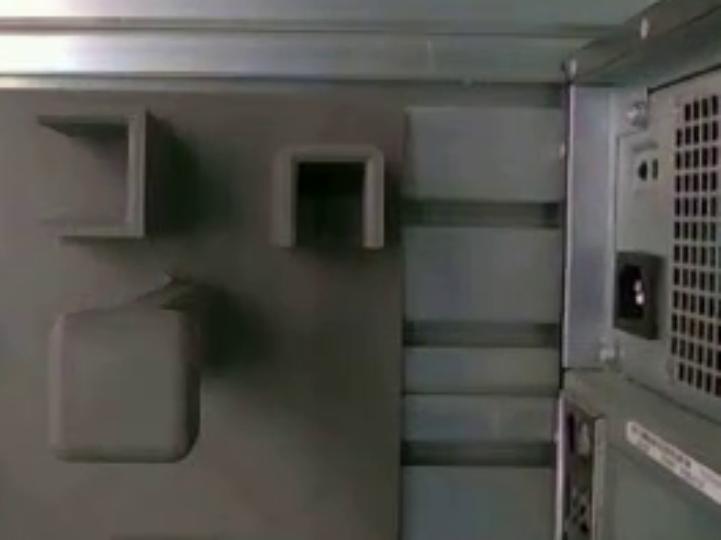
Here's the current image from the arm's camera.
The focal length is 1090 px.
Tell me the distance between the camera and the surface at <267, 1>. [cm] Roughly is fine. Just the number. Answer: 36
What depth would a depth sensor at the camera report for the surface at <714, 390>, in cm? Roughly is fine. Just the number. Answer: 27
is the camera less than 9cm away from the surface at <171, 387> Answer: no
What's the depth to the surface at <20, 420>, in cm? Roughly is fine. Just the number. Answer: 35
